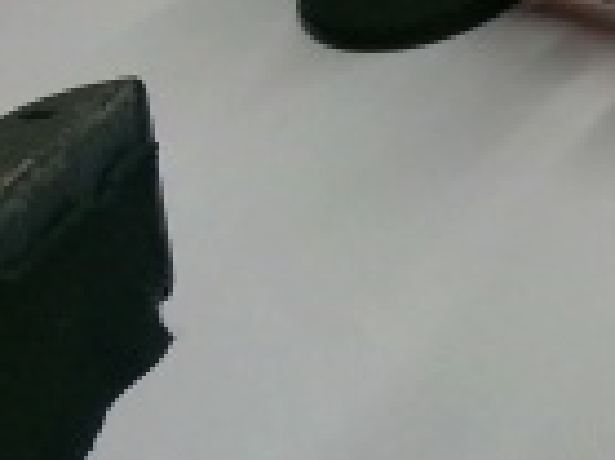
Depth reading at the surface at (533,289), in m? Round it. 0.21 m
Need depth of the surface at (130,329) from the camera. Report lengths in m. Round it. 0.10 m
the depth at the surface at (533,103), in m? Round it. 0.26 m
